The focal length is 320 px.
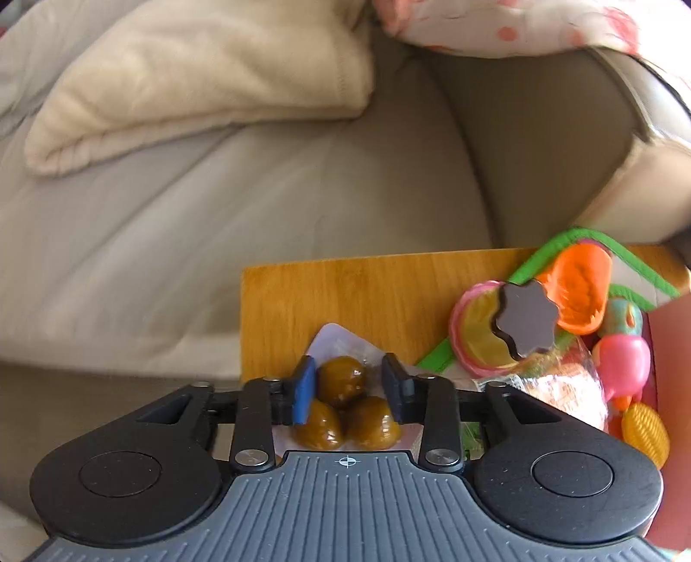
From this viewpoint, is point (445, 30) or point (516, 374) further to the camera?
point (445, 30)

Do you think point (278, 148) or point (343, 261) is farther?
point (278, 148)

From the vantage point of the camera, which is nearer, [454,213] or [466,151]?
[454,213]

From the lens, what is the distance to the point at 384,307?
18.7 cm

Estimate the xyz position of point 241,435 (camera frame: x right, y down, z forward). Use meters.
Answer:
(-0.025, 0.035, 0.067)

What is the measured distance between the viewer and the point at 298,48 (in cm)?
22.7

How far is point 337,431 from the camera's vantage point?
0.131m

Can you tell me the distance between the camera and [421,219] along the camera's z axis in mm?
292

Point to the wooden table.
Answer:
(345, 298)

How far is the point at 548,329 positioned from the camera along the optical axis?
0.131m

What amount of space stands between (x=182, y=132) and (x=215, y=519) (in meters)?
0.379

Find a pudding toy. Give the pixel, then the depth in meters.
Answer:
(505, 328), 0.132 meters

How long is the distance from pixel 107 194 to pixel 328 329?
1.072 ft

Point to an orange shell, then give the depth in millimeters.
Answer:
(579, 298), 157 millimeters

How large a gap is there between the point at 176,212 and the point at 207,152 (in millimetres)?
79

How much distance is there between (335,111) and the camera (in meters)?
0.304

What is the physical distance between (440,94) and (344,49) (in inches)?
7.92

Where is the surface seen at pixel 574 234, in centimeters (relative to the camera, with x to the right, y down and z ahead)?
(15.8, -3.6, 18.2)

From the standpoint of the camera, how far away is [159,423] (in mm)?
71

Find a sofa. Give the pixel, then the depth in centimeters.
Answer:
[215, 194], 29.3 centimeters

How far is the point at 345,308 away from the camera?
18.7 centimetres
